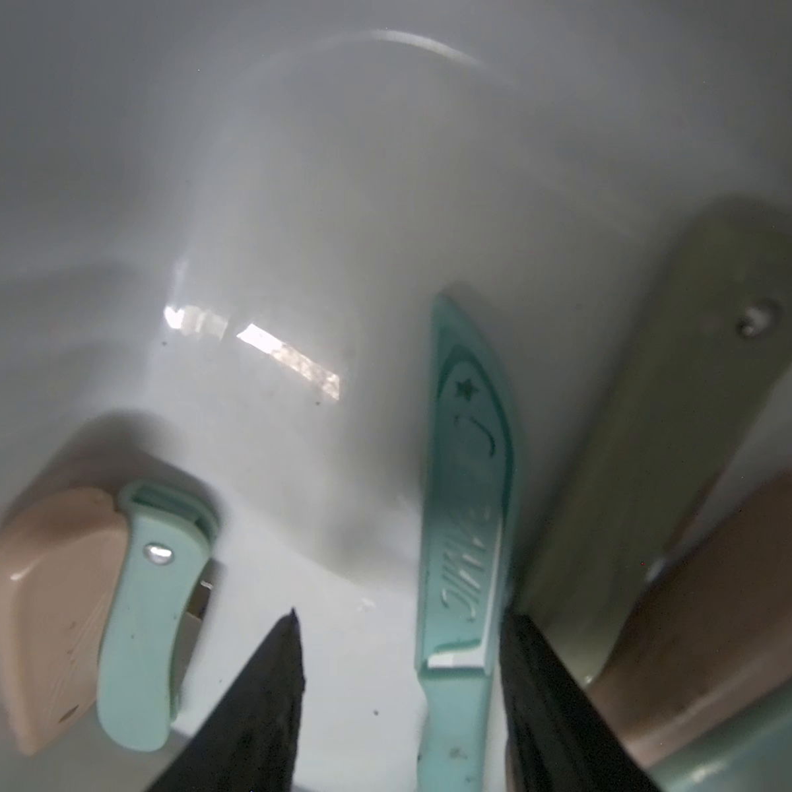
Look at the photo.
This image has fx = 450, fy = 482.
With the gripper as reference, the teal fruit knife at (474, 449) sits to the right.
The depth at the teal fruit knife at (474, 449) is 0.078 meters.
The up/down offset of the teal fruit knife at (474, 449) from the tool axis, in the end effector's frame, is 0.044 meters up.
